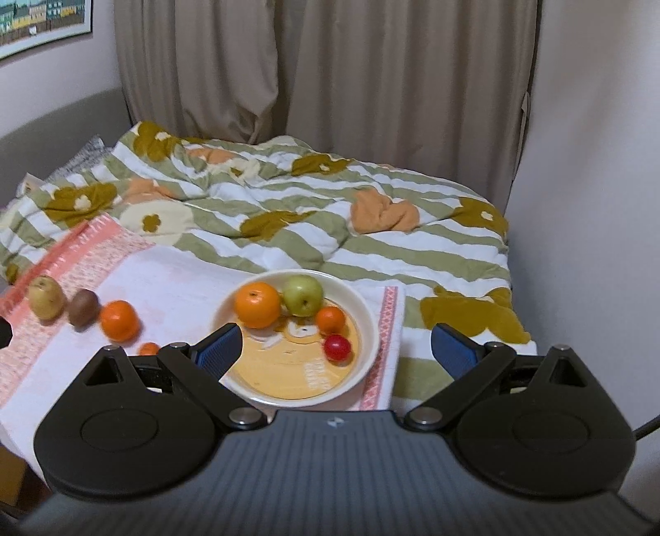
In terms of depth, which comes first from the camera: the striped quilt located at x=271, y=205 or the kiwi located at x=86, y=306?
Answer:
kiwi
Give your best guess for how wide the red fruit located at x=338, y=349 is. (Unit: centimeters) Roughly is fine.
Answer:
3
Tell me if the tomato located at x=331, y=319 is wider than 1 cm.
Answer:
yes
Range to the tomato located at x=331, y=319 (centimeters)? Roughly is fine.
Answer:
36
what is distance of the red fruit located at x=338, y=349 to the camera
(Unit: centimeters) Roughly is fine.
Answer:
33
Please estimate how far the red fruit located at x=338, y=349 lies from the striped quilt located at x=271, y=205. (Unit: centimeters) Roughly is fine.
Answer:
73
